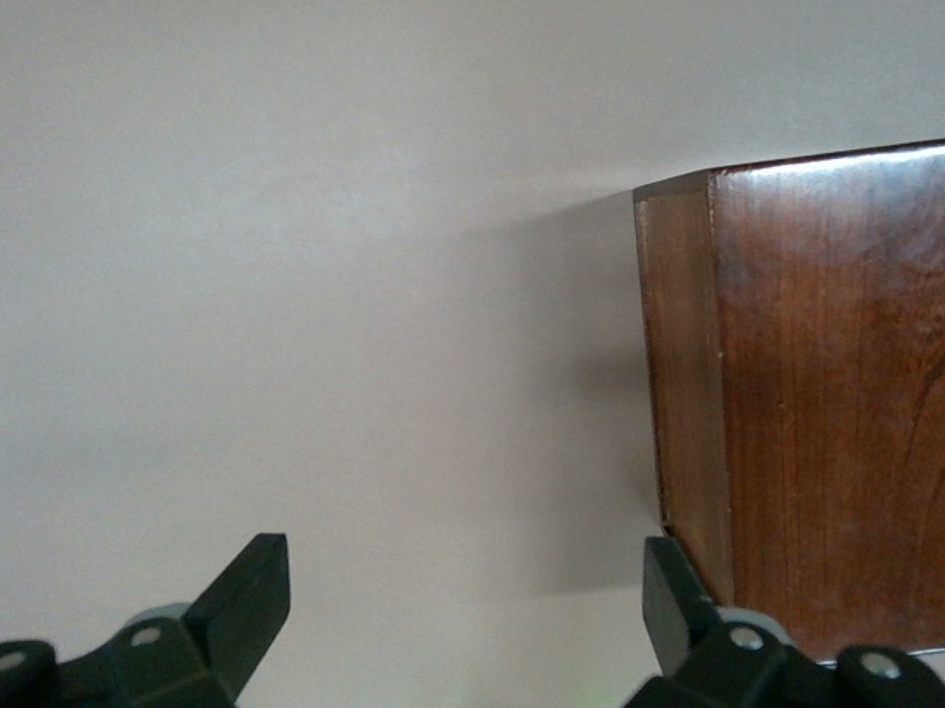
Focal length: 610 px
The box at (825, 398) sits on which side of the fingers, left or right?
Right.

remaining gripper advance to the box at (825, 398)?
8.7in.

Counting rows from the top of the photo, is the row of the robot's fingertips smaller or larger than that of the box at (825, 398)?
Larger.

